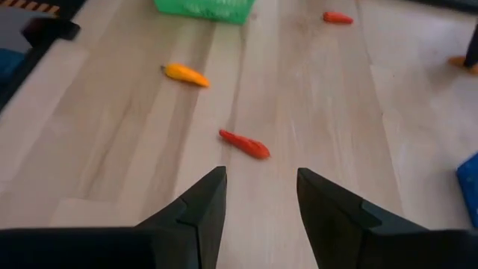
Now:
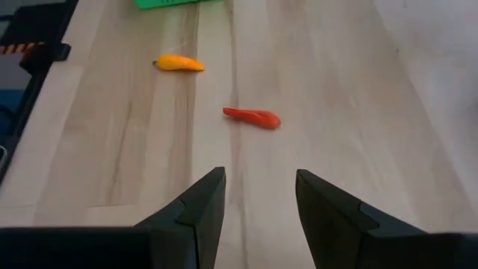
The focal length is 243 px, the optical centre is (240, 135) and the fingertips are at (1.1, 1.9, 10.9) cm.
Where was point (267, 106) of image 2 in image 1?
[259, 137]
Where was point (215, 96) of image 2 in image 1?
[213, 115]
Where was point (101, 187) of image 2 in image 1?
[82, 178]
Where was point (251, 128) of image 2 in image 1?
[241, 154]
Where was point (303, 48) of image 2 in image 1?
[303, 92]
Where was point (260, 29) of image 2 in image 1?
[268, 63]
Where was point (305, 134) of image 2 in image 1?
[290, 171]
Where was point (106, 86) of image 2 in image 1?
[108, 77]
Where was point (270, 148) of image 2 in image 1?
[255, 177]
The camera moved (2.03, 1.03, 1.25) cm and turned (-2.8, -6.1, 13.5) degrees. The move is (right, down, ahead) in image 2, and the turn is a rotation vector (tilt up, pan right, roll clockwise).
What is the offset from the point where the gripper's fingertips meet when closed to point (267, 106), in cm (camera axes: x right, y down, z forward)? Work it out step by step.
Same point in image 1: (259, 137)
Lens distortion: small, but there's too little parallax to triangulate reliably
Depth ~ 25.3 cm
Right of the camera = (x - centre x) * depth / focal length = (267 - 240) * 25.3 / 243 = 2.8 cm
Down from the camera = (y - centre y) * depth / focal length = (106 - 135) * 25.3 / 243 = -3.0 cm
Offset = (right, down, depth) - fingertips = (2.8, -3.0, 25.3) - (1.1, 1.9, 10.9) = (1.7, -4.9, 14.4) cm
Between the fingers? no
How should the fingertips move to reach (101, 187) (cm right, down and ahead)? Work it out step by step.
Same point in image 1: (82, 178)
Lens distortion: small
Without the rotation = (82, 178) rotated by (2.8, 6.1, -13.5) degrees = (129, 194)
Parallax in x = 129 - 101 = 28 px
Pixels from centre = 129 - 240 = -111 px
Depth = (focal length * move right - pixels from centre * move ahead) / parallax = (243 * 2.03 - (-111) * 1.25) / 28 = (493.29 - (-138.75)) / 28 = 632.04 / 28 = 22.6 cm
Right of the camera ~ -13.1 cm
Down from the camera ~ 4.9 cm
Offset = (right, down, depth) - fingertips = (-13.1, 4.9, 22.6) - (1.1, 1.9, 10.9) = (-14.2, 3.0, 11.7) cm
Between the fingers? no
